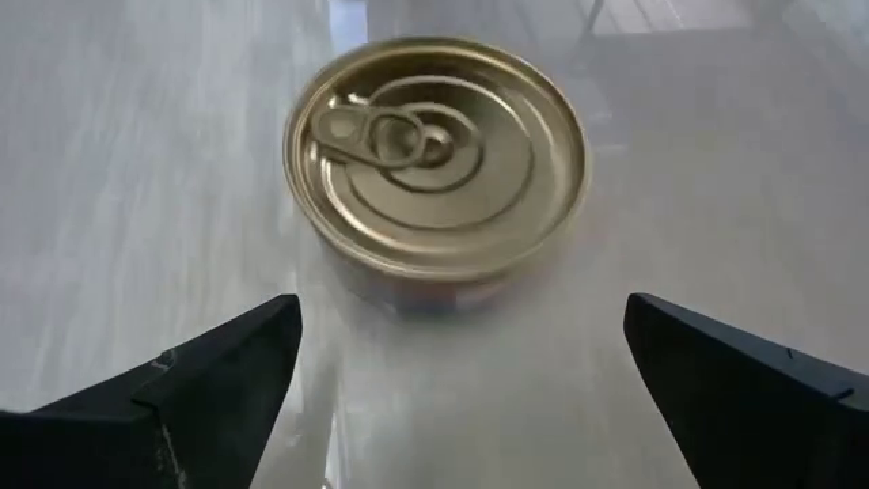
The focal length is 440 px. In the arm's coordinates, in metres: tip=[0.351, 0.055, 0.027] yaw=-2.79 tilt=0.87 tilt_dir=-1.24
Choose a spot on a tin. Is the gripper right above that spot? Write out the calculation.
Tin: pixel (437, 155)
Where the gripper would land: (458, 362)
Error right in the picture ≈ -0.009 m
Error up in the picture ≈ 0.049 m
Picture right, in the arm's axes = (cos(yaw), sin(yaw)) = (cos(-2.79), sin(-2.79)) = (-0.939, -0.344)
Picture up, in the arm's axes = (-sin(yaw), cos(yaw)) = (0.344, -0.939)
Move = error right × picture right + error up × picture up = -0.009 × (-0.939, -0.344) + 0.049 × (0.344, -0.939) = (0.025, -0.043) m
New position = tip + move = (0.351, 0.055) + (0.025, -0.043) = (0.376, 0.012) m
Length of the move = √(0.025² + (-0.043)²) = 0.050 m
Lined up (within 0.02 m)? 0.050 ≥ 0.02, so no
